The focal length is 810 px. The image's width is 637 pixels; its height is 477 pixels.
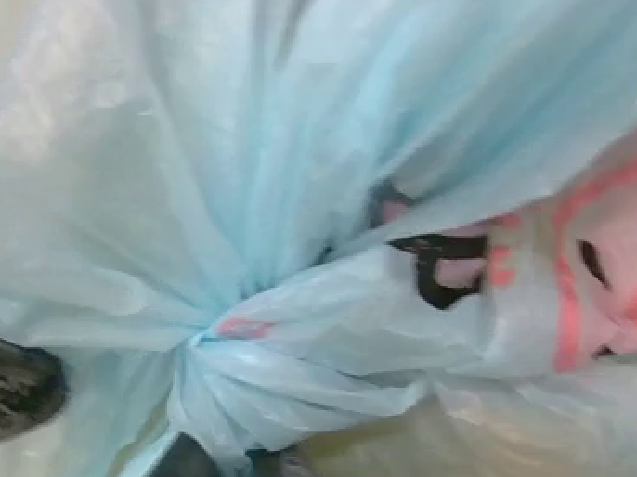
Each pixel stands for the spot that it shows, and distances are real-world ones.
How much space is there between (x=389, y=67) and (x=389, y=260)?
26mm

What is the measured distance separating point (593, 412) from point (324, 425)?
0.041 meters

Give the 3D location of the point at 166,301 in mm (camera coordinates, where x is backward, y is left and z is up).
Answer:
(-120, 23, -10)

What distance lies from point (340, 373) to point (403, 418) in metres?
0.014

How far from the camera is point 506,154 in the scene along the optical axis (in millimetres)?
116

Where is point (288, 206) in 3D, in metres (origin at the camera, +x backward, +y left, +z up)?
(-0.116, 0.005, 0.004)

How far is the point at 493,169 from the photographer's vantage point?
11.6cm

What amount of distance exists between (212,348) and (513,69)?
0.185 feet

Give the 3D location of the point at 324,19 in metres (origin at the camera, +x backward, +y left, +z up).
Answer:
(-0.112, 0.000, 0.029)

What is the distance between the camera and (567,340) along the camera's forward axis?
11.7 cm

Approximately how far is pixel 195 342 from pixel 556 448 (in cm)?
5.7

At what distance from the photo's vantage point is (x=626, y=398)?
125 millimetres

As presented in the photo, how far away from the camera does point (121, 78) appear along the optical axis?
0.372 feet

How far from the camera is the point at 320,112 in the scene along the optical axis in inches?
4.44

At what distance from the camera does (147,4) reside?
115mm

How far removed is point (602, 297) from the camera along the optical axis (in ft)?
0.390

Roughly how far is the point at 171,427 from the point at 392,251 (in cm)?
4.7

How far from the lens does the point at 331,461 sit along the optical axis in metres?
0.125
